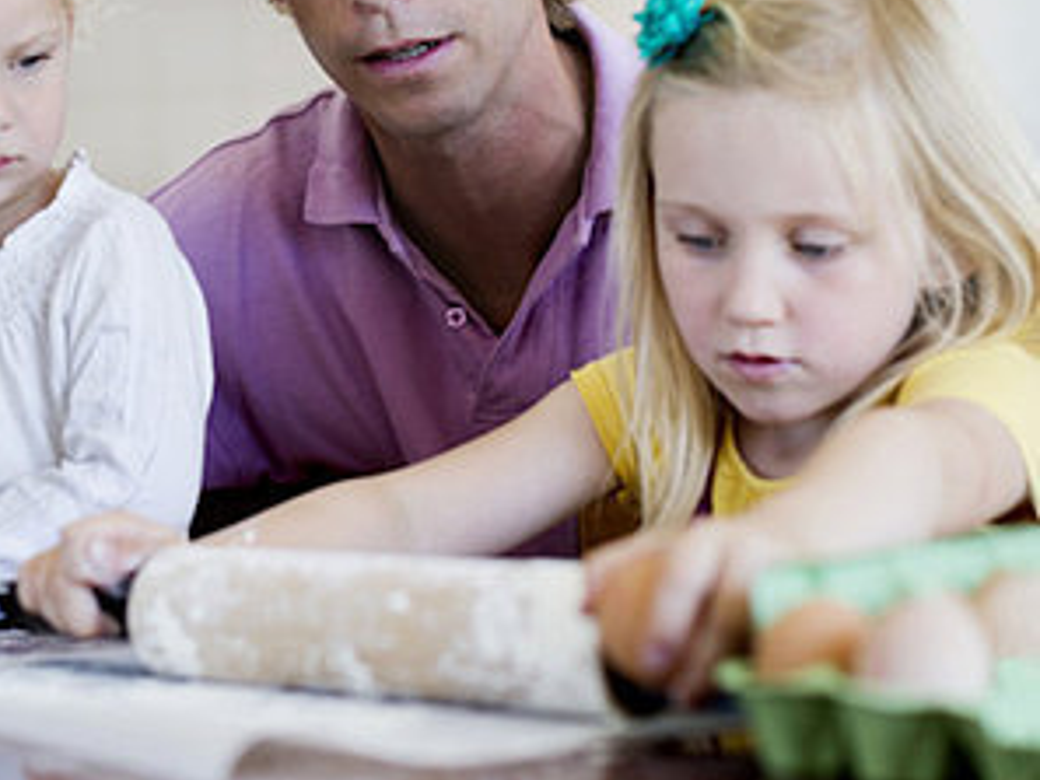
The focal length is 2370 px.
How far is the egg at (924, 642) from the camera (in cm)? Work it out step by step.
Endpoints: (857, 656), (992, 656)
True size ≈ 3.8 cm
Size in the image = 992 - 857 = 135 px
Distance from the camera = focal length × true size / size in the image = 2370 × 3.8 / 135 = 66.7 cm
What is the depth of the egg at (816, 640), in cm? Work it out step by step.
Endpoints: (754, 644), (865, 635)
True size ≈ 3.3 cm
Size in the image = √((865 - 754)² + (644 - 635)²) = 111 px
Distance from the camera = focal length × true size / size in the image = 2370 × 3.3 / 111 = 70.5 cm
